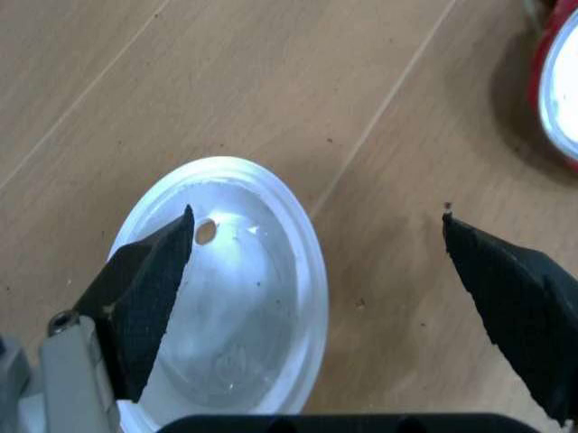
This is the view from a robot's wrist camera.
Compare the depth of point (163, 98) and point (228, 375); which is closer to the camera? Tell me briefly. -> Should be point (228, 375).
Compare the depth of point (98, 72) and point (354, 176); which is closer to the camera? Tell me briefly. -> Should be point (354, 176).
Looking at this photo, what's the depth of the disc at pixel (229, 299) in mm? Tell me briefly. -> Somewhere near 144 millimeters.
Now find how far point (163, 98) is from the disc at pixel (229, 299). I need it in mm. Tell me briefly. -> Roughly 102 millimeters in a straight line.
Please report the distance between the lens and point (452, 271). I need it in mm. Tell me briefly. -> About 139 millimeters from the camera.
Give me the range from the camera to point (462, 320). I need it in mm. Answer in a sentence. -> The camera is 134 millimeters from point (462, 320).
